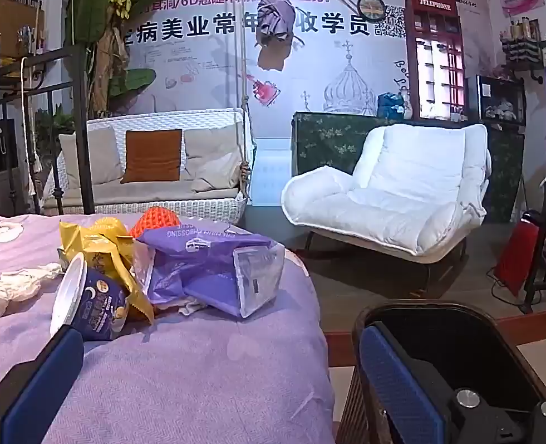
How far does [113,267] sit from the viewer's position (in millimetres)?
312

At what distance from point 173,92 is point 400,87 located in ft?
6.140

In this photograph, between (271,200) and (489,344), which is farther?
(271,200)

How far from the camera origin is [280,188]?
2.752 m

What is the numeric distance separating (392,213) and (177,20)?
233.1cm

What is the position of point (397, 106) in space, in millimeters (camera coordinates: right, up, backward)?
(972, 873, -2398)

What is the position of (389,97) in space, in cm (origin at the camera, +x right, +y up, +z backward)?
(92.7, 95.4, -244.5)

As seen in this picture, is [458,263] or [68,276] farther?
[458,263]

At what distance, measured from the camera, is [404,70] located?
2520 millimetres

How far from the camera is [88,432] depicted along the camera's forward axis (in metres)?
0.173

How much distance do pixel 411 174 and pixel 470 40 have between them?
6.030ft

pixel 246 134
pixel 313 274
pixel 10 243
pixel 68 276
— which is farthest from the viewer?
pixel 246 134

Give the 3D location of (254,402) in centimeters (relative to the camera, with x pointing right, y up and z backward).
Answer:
(-1.0, -12.6, -21.8)

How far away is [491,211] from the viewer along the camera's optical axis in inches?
92.53

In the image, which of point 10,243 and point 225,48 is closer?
point 10,243

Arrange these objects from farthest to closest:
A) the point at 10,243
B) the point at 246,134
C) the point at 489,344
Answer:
1. the point at 246,134
2. the point at 10,243
3. the point at 489,344

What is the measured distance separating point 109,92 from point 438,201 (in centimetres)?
242.9

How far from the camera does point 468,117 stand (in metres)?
2.424

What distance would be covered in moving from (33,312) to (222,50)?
2643 mm

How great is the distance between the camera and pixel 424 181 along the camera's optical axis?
1.680m

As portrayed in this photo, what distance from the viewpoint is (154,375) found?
0.238 meters

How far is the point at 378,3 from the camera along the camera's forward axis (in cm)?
236.2

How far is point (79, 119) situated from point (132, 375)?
97.7 centimetres
